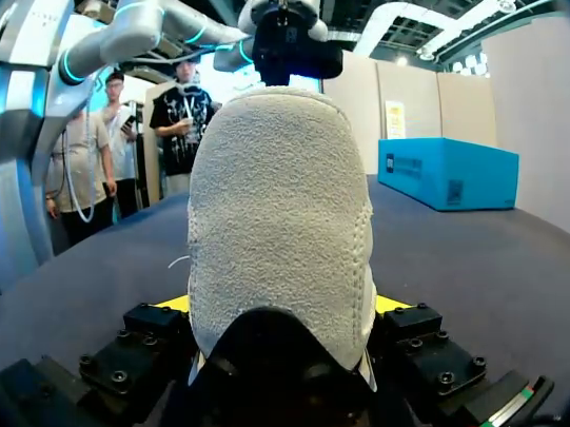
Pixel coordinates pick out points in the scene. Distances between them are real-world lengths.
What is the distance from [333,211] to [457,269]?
196 mm

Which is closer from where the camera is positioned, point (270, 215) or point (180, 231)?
point (270, 215)

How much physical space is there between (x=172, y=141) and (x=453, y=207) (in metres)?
1.579

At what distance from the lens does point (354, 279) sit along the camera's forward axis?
0.230 ft

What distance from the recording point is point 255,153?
0.238 ft

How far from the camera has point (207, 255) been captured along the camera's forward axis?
72mm

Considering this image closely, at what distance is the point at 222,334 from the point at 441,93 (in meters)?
2.851

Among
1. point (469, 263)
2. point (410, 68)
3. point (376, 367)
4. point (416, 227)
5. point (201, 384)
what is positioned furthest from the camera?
point (410, 68)

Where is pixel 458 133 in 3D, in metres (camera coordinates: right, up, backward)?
(1.855, 0.851, -1.716)

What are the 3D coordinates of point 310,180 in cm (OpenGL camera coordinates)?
(0.8, 1.1, -7.2)

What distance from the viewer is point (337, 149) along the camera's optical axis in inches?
2.94

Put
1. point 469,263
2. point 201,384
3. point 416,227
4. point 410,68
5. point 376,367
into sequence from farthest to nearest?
point 410,68 > point 416,227 > point 469,263 > point 376,367 > point 201,384

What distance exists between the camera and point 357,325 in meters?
0.070

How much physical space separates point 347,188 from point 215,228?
0.154ft

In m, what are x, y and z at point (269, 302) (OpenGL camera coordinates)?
(-0.005, -0.028, -0.065)

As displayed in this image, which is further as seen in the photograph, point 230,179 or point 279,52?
point 279,52

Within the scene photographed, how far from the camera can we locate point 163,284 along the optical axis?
0.580 feet

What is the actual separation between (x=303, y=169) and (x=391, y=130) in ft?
7.674

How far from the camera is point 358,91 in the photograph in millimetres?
1822

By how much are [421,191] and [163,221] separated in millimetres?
520

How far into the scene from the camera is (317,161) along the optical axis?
73 mm

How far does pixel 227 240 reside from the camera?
0.231 ft
